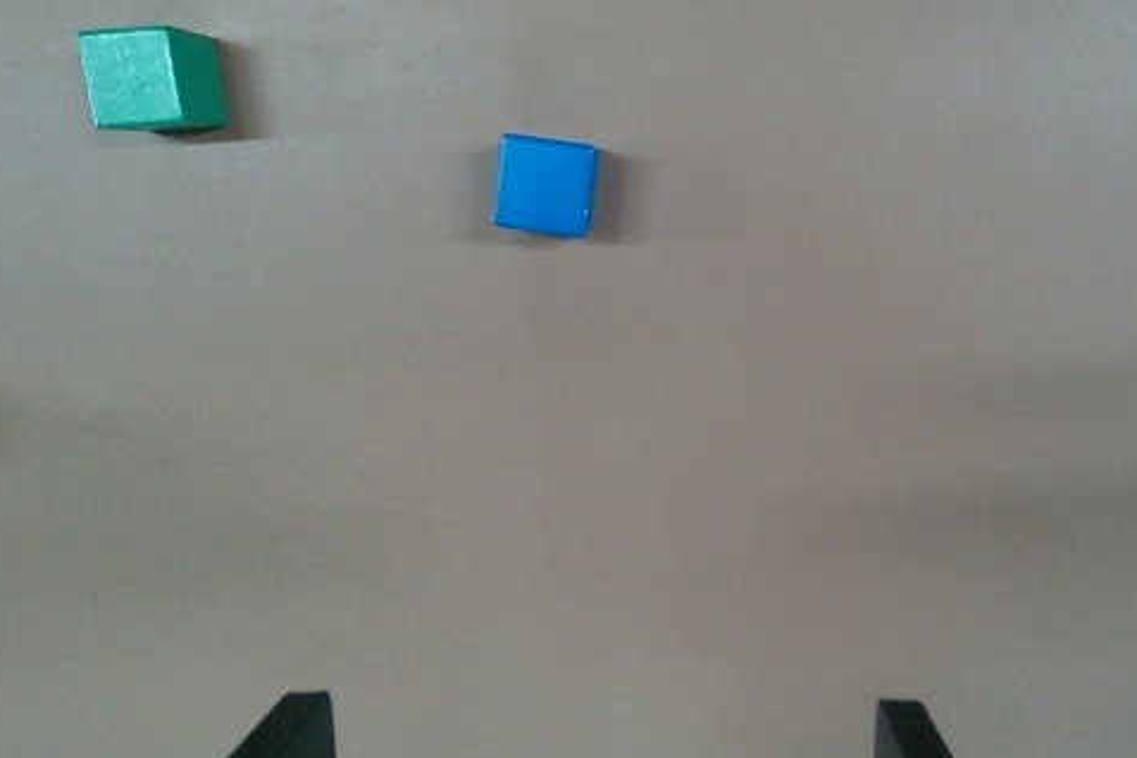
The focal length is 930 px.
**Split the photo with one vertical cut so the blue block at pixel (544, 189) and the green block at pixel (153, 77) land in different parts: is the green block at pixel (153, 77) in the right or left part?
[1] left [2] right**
[1] left

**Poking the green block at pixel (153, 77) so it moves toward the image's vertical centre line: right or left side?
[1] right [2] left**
[2] left

